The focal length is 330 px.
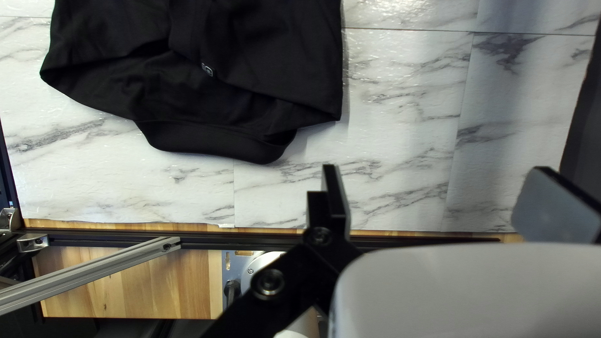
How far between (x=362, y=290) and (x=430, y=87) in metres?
0.422

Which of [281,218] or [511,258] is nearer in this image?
[511,258]

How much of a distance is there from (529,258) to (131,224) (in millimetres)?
503

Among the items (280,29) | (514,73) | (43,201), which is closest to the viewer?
(280,29)

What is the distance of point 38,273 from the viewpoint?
1.665 feet

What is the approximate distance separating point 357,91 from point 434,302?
15.53 inches

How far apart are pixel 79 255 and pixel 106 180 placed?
0.136 meters

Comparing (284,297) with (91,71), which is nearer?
(284,297)

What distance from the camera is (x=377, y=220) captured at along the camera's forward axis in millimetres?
486

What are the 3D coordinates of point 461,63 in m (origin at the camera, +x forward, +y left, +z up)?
(0.426, -0.216, 0.137)

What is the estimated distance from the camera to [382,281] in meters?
0.070

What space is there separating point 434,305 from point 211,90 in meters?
0.399

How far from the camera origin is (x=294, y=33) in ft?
1.296

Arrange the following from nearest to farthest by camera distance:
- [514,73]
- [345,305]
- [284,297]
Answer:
[345,305] < [284,297] < [514,73]

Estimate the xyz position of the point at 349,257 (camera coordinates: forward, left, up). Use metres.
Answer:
(0.092, -0.016, -0.025)

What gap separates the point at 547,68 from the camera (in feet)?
1.403

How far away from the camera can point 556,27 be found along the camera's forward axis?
41.4 centimetres

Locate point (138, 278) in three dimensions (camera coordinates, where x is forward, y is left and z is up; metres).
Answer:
(0.513, 0.240, -0.169)

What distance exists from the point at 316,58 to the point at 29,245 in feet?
1.524

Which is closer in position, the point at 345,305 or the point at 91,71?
the point at 345,305

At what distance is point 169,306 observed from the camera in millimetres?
528

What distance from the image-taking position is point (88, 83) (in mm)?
411

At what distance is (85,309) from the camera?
1.722ft
